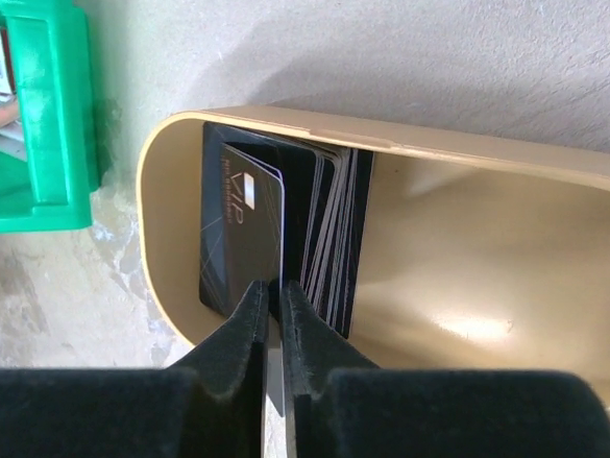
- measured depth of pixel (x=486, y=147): 4.7 in
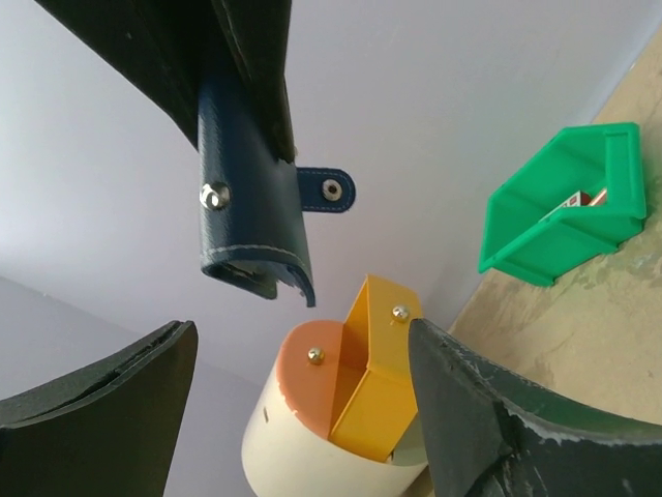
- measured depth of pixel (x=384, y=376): 17.8 in
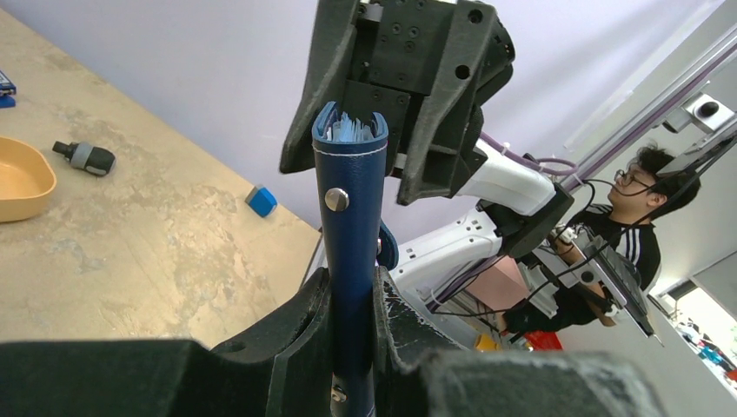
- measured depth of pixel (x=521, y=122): 29.3 in
